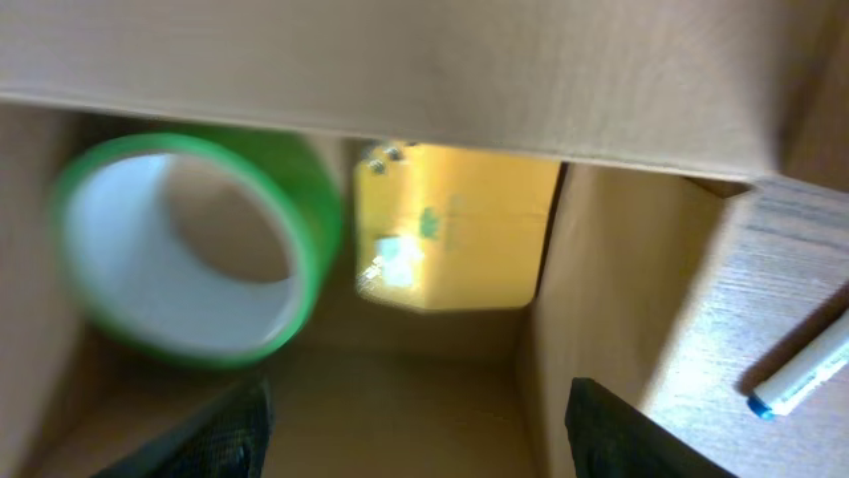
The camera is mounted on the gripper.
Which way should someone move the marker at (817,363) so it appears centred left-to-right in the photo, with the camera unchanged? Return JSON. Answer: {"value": "left"}
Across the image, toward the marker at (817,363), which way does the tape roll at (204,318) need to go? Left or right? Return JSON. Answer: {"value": "right"}
